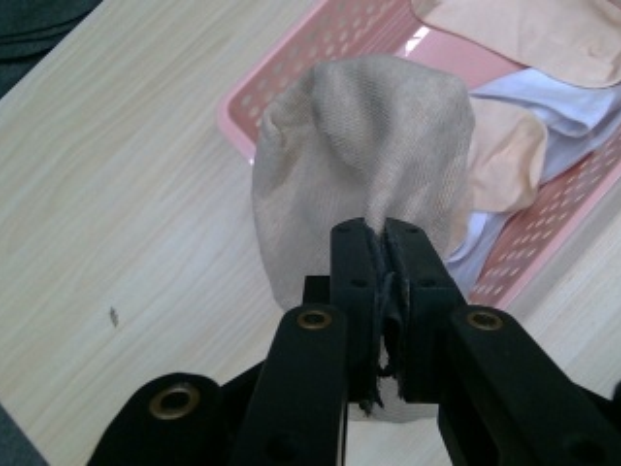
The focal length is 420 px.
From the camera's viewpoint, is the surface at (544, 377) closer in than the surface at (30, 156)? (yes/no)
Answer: Yes.
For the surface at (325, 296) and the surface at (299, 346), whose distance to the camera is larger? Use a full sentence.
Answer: Between the surface at (299, 346) and the surface at (325, 296), the one that lies farther from the camera is the surface at (325, 296).
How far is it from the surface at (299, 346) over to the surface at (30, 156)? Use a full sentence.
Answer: distance from the surface at (299, 346) to the surface at (30, 156) is roughly 40.2 centimeters
